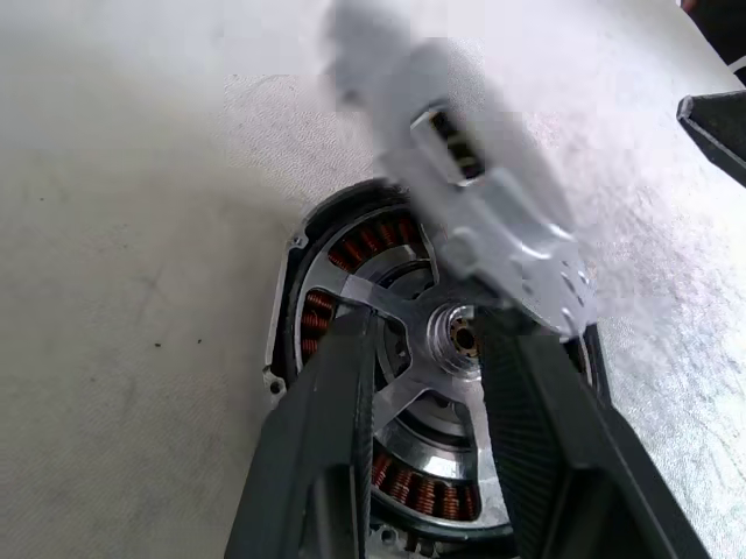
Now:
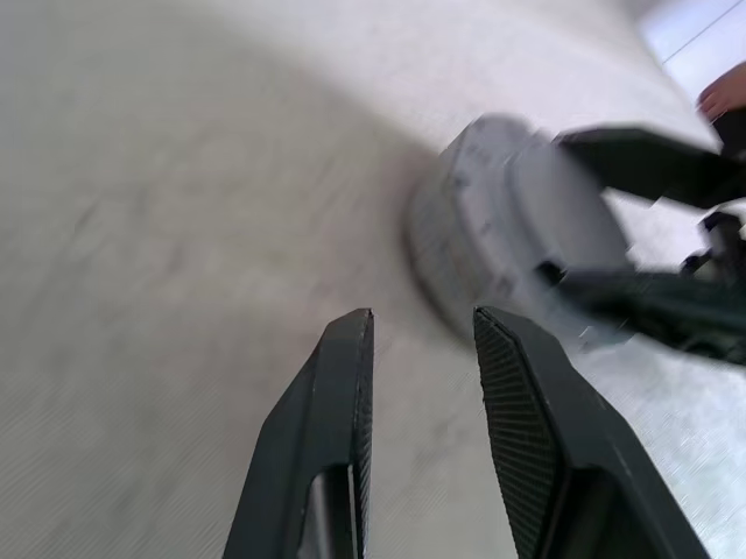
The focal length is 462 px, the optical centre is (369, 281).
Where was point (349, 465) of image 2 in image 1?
on the gripper
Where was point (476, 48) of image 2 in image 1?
out of view
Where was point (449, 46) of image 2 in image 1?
out of view
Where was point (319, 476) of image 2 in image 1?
on the gripper
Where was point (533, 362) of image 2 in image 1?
on the gripper
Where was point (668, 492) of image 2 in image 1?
on the gripper
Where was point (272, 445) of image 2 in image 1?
on the gripper
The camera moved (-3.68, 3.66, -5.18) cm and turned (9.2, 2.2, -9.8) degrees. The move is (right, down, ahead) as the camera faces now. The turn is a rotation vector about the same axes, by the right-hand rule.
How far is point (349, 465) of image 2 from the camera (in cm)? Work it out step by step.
Same point in image 1: it moves with the camera, so can't triangulate
Estimated depth ≈ 5.9 cm
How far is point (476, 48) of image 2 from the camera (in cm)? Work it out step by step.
Same point in image 1: out of view, so can't triangulate
Estimated depth ≈ 30.0 cm
